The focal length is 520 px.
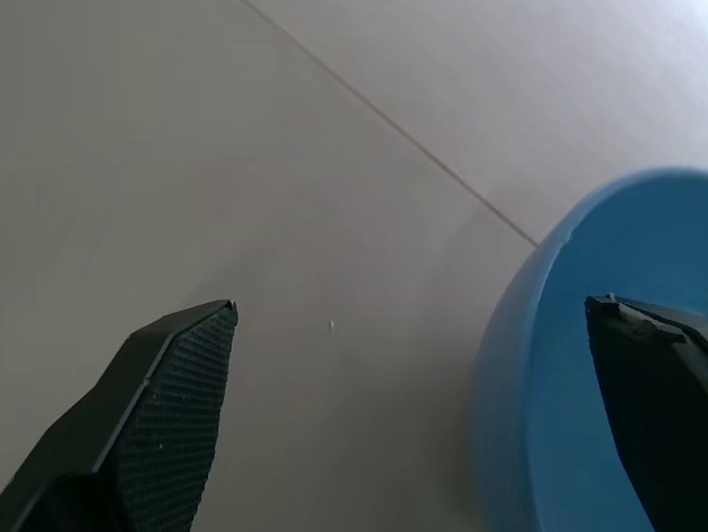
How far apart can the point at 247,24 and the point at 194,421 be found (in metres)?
0.14

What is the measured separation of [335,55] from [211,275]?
0.09m

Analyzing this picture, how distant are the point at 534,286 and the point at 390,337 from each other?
56 millimetres

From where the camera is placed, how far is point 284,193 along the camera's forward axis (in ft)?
0.51

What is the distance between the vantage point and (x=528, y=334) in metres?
0.10

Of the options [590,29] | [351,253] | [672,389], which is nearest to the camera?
[672,389]

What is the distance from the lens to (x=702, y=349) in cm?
6.9

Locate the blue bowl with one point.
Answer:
(564, 380)

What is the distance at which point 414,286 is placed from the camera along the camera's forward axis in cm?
16.0

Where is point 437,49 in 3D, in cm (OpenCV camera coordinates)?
(3.2, -8.2, 19.3)

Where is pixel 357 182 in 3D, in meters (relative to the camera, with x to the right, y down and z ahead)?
(0.001, -0.027, 0.168)

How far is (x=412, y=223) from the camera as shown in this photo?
0.555ft

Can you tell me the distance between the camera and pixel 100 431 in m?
0.06

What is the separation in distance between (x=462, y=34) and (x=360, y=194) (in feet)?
0.28

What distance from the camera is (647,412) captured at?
0.250 feet

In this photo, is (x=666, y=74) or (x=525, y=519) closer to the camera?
(x=525, y=519)

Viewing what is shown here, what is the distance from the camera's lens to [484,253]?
0.17 meters

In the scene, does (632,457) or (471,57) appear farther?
(471,57)
